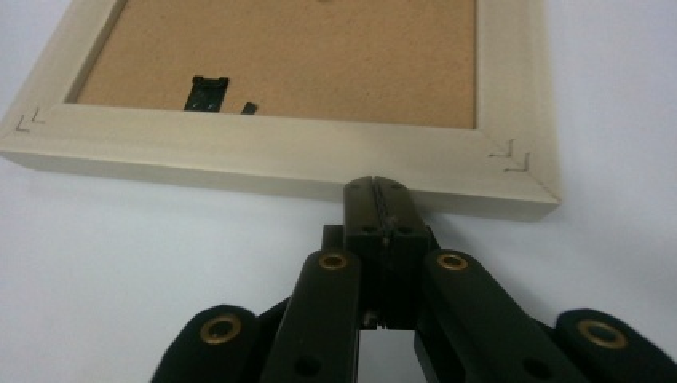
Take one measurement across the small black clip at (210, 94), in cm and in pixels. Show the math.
True span ≈ 1.4 cm
Edges: (190, 93), (223, 95)
Apparent span = √((223 - 190)² + (95 - 93)²) = 33 px
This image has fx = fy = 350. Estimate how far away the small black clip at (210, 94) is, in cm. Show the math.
Distance = focal length · true span / apparent span = 350 · 1.4 / 33 = 14.8 cm
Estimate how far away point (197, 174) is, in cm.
12.4
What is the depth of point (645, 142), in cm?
12.2
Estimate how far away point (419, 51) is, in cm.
13.7
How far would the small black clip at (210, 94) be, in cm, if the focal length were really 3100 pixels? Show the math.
Distance = focal length · true span / apparent span = 3100 · 1.4 / 33 = 131.5 cm
